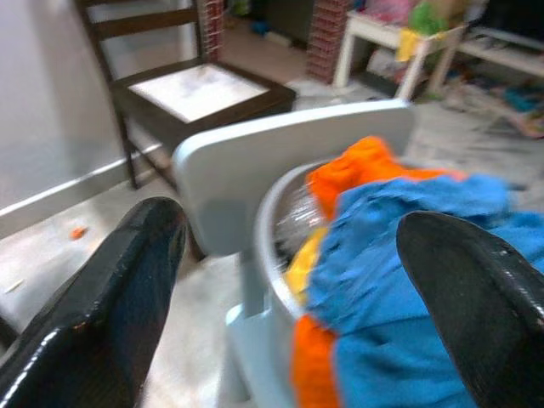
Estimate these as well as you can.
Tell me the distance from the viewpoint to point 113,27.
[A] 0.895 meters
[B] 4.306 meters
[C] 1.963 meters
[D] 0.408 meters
A
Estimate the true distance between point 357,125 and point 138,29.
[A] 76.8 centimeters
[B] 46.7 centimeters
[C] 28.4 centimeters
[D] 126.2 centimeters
A
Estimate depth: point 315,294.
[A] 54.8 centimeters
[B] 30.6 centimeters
B
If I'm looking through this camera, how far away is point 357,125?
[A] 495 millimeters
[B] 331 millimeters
A
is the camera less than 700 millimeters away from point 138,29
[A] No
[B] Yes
A
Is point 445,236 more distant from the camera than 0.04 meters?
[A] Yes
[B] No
A
